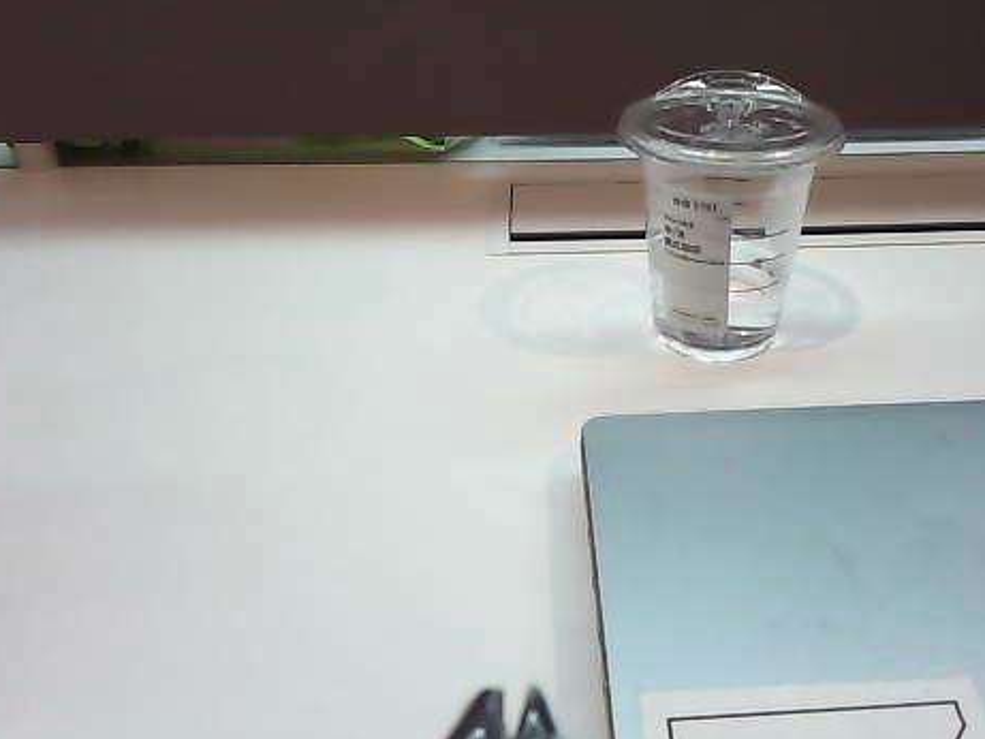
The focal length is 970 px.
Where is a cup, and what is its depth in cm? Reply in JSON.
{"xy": [727, 144], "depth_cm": 39.2}
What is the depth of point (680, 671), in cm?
26.3
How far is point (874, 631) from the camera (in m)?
0.277
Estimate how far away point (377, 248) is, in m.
0.550
